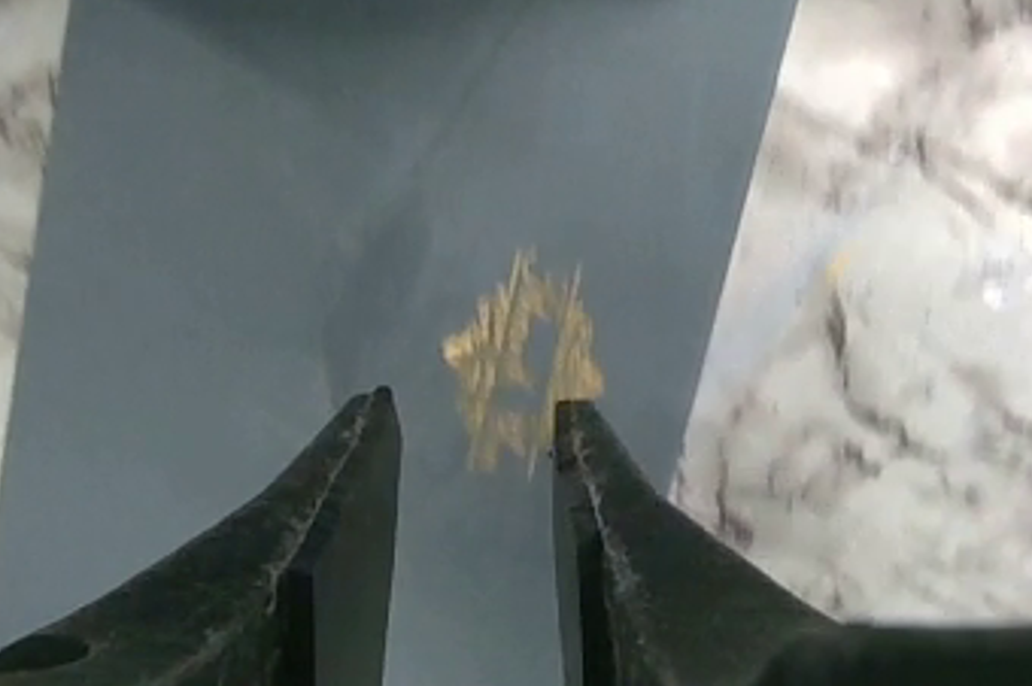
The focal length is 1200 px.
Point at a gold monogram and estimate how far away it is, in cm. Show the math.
Pixel: (487, 353)
Edge pixels: (504, 283), (544, 455)
Apparent size = √((544 - 504)² + (455 - 283)²) = 177 px
Physical size ≈ 2.8 cm
Distance from the camera = focal length × physical size / apparent size = 1200 × 2.8 / 177 = 19.0 cm
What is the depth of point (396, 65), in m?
0.184
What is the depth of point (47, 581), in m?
0.207
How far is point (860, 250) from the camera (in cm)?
18.2
